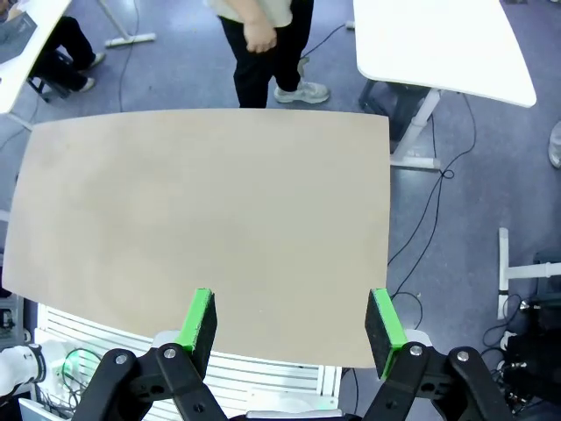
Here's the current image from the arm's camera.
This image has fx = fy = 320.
Is it the brown table @ (202, 218) or point (492, 135) that's farther from the camera?
Point (492, 135)
Find which of point (499, 184) and point (138, 51) lies farther from the camera.
Point (138, 51)
Find the distance between point (234, 267) and the camera. (Unit: m) A rough figure will do.
0.7 m
What's farther from the viewpoint: point (443, 268) or point (272, 78)?
Point (272, 78)
Tell me the distance between the camera and point (179, 205). (Unit: m) A rough figure will do.
0.8 m
